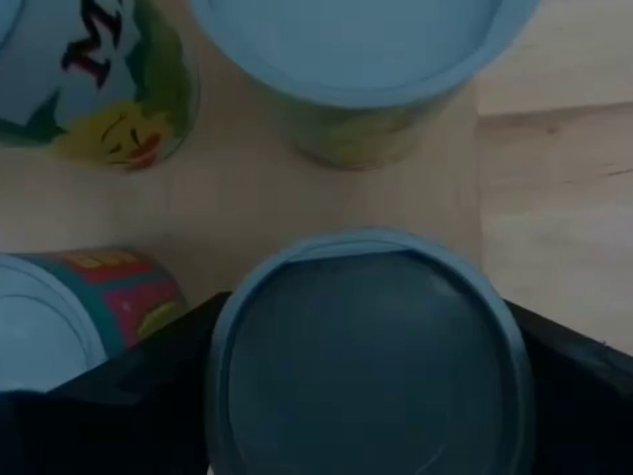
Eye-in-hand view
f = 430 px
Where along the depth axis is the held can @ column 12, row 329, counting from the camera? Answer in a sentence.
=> The photo places the held can @ column 12, row 329 at a depth of 12cm.
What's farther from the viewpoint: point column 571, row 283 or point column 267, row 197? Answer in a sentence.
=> Between point column 571, row 283 and point column 267, row 197, the object deeper in the scene is point column 571, row 283.
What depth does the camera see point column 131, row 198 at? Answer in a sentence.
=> From where the picture was taken, point column 131, row 198 is about 16cm away.
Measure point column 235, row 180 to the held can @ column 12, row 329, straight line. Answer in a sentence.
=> The 3D distance between point column 235, row 180 and the held can @ column 12, row 329 comes to 8cm.
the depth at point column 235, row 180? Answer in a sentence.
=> Measured from the camera, point column 235, row 180 is 16cm away.
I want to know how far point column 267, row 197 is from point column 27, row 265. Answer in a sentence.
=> The actual distance between point column 267, row 197 and point column 27, row 265 is close to 8cm.
